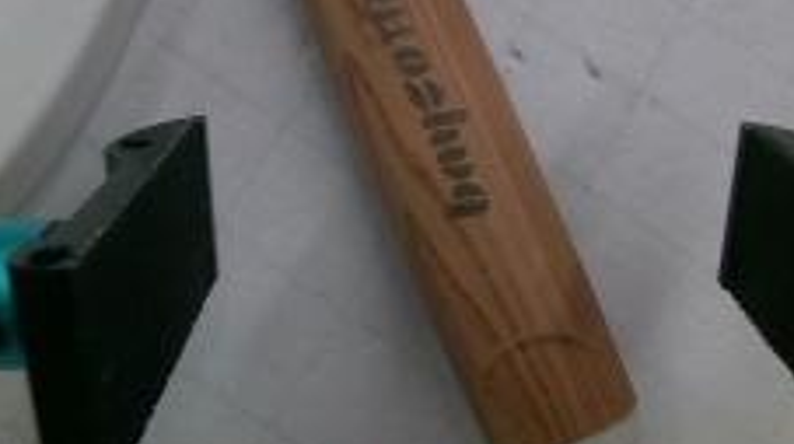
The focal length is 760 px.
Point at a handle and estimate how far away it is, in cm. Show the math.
Pixel: (407, 78)
Edges: (359, 129), (498, 71)
Size in the image = √((498 − 359)² + (129 − 71)²) = 151 px
Actual size ≈ 2.2 cm
Depth = focal length × actual size ÷ size in the image = 760 × 2.2 ÷ 151 = 11.1 cm
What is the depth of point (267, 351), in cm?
11.5
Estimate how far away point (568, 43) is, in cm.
13.3
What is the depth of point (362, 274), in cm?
11.9
